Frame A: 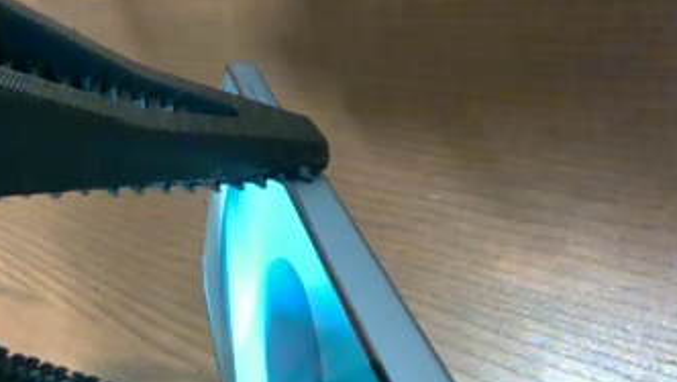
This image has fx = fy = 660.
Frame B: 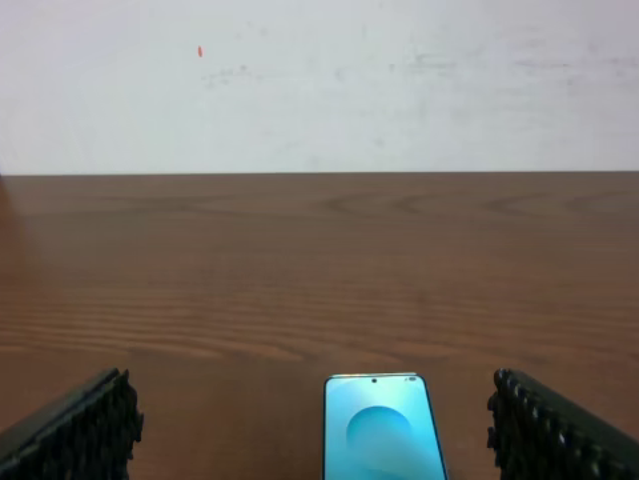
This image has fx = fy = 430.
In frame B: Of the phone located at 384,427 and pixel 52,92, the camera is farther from pixel 52,92.
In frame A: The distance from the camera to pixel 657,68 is 22 cm.
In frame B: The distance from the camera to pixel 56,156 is 64 cm.
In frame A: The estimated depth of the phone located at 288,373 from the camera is 11 cm.
